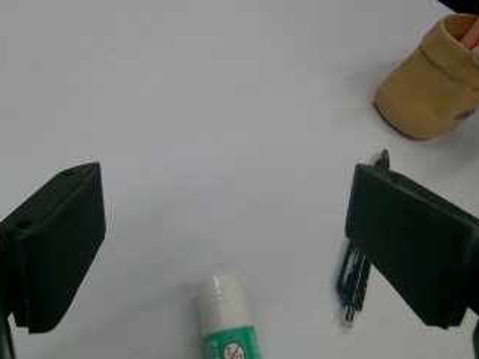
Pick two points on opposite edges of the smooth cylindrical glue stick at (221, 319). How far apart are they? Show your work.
Actual size ~ 2.5 cm
Endpoints: (200, 324), (250, 314)
Size in pixels = sqrt((250 - 200)**2 + (324 - 314)**2) = 51 px
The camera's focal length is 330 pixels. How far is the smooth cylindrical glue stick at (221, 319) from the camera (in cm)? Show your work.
Distance from the camera = focal length * actual size / size in pixels = 330 * 2.5 / 51 = 16.2 cm
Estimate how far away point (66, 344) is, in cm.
15.3
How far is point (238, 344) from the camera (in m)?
0.145
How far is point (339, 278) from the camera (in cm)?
19.5
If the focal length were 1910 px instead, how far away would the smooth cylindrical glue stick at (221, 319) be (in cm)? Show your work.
Distance from the camera = focal length * actual size / size in pixels = 1910 * 2.5 / 51 = 93.6 cm
